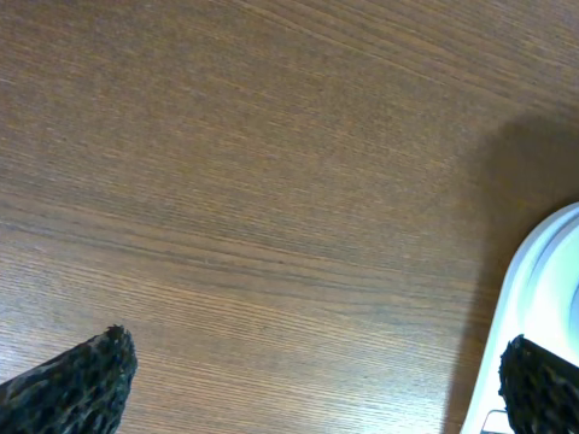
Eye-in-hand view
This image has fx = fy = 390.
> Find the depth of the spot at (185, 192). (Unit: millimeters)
Its depth is about 250 mm.
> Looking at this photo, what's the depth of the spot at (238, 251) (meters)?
Close to 0.256 m.
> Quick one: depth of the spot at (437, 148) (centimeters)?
26.1 cm.
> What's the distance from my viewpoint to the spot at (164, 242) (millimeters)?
It's about 251 mm away.
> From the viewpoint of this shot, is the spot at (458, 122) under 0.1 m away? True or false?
false
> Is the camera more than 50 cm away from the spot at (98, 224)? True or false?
false
